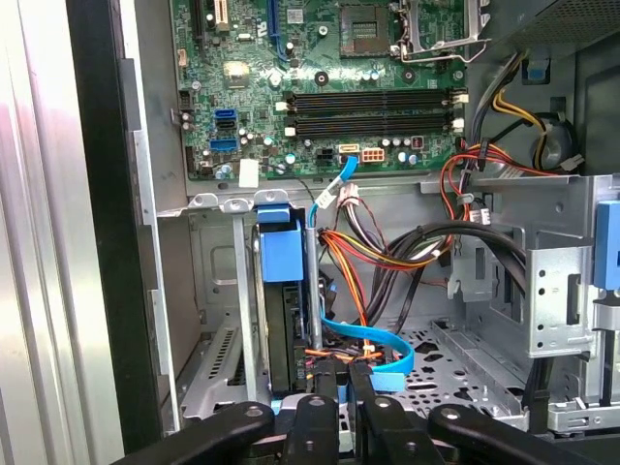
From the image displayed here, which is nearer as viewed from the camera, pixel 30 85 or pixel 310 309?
pixel 310 309

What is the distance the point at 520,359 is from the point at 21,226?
43.1 centimetres

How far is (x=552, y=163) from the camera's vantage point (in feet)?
1.147

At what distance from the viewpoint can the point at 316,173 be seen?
0.336 metres

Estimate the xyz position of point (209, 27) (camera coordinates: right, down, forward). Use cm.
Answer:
(-8.3, -17.4, 31.5)

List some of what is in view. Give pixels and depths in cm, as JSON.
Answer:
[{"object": "disk", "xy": [289, 320], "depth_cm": 20.9}]

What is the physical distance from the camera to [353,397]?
0.428 ft

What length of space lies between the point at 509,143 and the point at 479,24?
109 millimetres

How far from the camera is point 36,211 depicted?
342 millimetres

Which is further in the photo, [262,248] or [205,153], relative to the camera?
[205,153]

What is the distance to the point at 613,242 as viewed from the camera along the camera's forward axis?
0.194 metres

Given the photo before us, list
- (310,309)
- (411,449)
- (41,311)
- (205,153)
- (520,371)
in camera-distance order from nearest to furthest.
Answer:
(411,449), (310,309), (520,371), (205,153), (41,311)

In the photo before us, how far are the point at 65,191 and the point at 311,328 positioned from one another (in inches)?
10.63

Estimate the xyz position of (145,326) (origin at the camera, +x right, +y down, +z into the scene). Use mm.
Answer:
(-79, 43, 183)

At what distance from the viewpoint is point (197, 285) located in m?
0.355

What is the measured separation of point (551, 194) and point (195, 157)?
268 mm

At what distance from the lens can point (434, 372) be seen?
0.933 feet

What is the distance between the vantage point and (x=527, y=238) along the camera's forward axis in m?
0.260
